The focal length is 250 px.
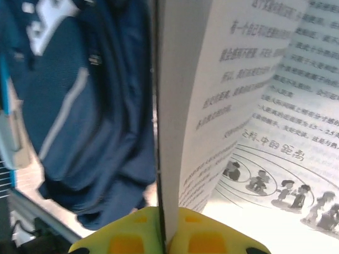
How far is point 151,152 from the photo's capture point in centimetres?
27.4

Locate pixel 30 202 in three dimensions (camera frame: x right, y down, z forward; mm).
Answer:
(-360, 196, 619)

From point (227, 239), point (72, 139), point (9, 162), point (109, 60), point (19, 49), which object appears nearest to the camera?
point (227, 239)

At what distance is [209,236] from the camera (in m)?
0.071

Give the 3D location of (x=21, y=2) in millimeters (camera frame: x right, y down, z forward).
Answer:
(-231, -195, 373)

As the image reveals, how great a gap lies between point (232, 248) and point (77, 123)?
0.263 m

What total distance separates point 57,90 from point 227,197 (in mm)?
252

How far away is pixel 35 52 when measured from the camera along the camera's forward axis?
366 mm

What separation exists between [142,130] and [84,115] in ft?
0.234

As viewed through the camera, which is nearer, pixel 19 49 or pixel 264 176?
pixel 264 176

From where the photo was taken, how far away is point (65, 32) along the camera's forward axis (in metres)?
0.301

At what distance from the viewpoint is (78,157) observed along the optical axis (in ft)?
1.022

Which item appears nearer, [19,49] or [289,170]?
[289,170]

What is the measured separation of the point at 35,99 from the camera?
1.251 ft

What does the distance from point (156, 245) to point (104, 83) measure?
0.721 feet

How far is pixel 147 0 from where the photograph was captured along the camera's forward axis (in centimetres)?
26.2

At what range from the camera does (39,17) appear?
1.154 ft
